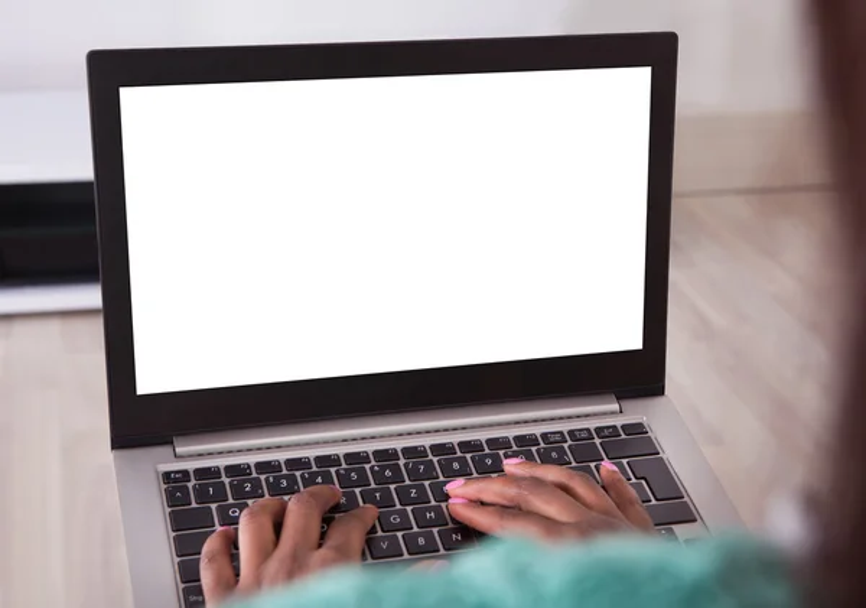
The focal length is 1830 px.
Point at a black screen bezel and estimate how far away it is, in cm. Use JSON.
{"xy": [403, 383], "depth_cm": 103.2}
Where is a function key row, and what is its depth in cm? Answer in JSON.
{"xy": [430, 452], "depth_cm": 100.1}
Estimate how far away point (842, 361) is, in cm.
54.6
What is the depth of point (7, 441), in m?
1.16
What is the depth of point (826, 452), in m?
0.55
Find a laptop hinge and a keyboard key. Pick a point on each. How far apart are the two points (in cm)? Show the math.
Laptop hinge: at (391, 425), depth ≈ 101.9 cm
Keyboard key: at (630, 448), depth ≈ 101.5 cm
Difference across the image ≈ 13.3 cm
Depth difference = 101.9 - 101.5 = 0.4 cm
Straight-line distance = √(difference across the image² + depth difference²) = √(13.3² + 0.4²) = 13.3 cm
